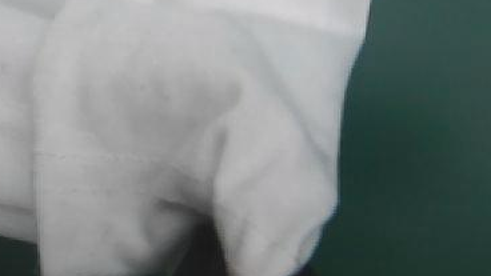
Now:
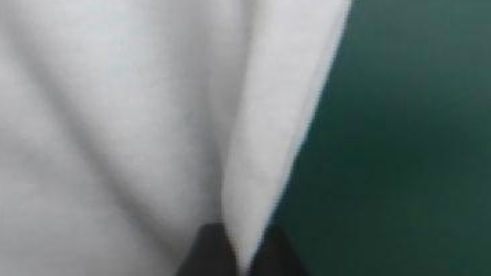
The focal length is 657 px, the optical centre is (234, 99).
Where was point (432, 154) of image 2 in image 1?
[416, 110]
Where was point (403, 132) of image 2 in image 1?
[390, 93]
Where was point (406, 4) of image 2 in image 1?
out of view
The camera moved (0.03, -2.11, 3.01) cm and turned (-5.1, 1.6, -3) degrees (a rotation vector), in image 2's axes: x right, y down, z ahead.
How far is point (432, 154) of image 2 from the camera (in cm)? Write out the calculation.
Same point in image 1: (416, 110)
Lens distortion: small
Without the rotation = (416, 110) rotated by (5.1, -1.6, 3) degrees = (397, 61)
Shift in y = 61 − 154 = -93 px
Pixels from centre = 61 − 99 = -38 px
Depth = (focal length × move down − pixels from centre × move ahead) ÷ shift = (657 × (-2.11) − (-38) × 3.01) ÷ (-93) = (-1386.27 − (-114.38)) ÷ (-93) = -1271.89 ÷ (-93) = 13.7 cm
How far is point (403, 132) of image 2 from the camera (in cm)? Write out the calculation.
Same point in image 1: (390, 93)
Lens distortion: small
Without the rotation = (390, 93) rotated by (5.1, -1.6, 3) degrees = (373, 42)
Shift in y = 42 − 132 = -90 px
Pixels from centre = 42 − 99 = -57 px
Depth = (focal length × move down − pixels from centre × move ahead) ÷ shift = (657 × (-2.11) − (-57) × 3.01) ÷ (-90) = (-1386.27 − (-171.57)) ÷ (-90) = -1214.7 ÷ (-90) = 13.5 cm
